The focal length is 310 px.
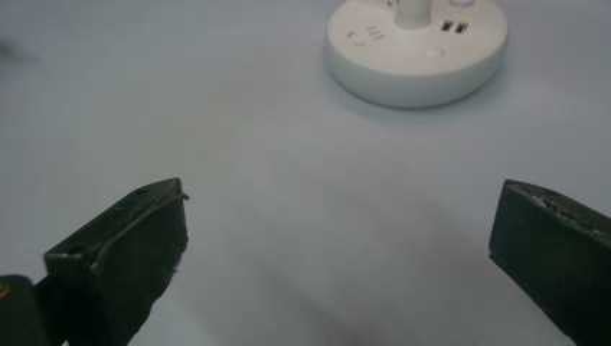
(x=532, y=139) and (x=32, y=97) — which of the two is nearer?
(x=532, y=139)

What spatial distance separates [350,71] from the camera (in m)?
0.198

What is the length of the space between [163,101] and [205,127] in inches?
2.02

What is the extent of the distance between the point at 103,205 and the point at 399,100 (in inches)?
7.53

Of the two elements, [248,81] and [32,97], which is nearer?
[248,81]

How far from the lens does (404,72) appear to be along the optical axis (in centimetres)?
18.0

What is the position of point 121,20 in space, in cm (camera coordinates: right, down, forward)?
(-19.6, -16.2, 33.3)

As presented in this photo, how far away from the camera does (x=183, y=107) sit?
23.3 centimetres

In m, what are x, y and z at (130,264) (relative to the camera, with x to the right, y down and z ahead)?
(-0.036, 0.019, 0.065)

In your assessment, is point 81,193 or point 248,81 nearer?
point 81,193

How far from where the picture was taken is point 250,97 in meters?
0.230

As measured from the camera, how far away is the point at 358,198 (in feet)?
0.556

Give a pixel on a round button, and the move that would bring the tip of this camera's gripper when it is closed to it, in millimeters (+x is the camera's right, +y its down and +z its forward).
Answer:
(434, 51), offset (69, -79, 74)

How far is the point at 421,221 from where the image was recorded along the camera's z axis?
157mm

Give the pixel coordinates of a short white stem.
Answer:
[412,12]

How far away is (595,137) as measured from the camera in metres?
0.173

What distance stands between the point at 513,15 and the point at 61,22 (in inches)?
17.91

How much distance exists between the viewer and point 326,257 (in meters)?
0.153

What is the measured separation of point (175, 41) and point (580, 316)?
328 millimetres
